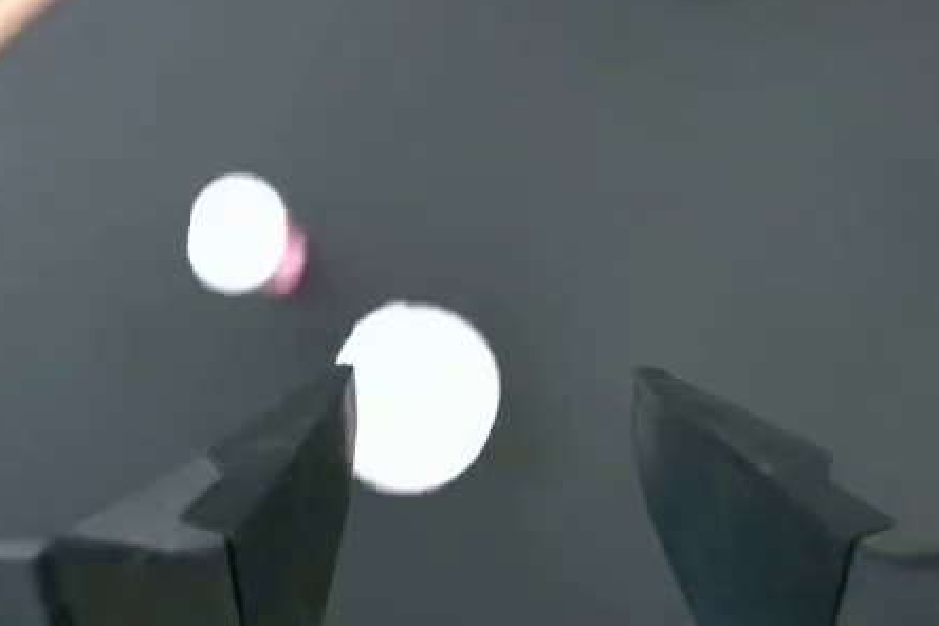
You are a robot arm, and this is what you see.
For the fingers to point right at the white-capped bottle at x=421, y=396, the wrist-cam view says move down.
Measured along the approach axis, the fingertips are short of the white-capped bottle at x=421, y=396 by 3 inches.
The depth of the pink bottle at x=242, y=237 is 8 inches.
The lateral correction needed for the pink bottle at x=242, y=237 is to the left.
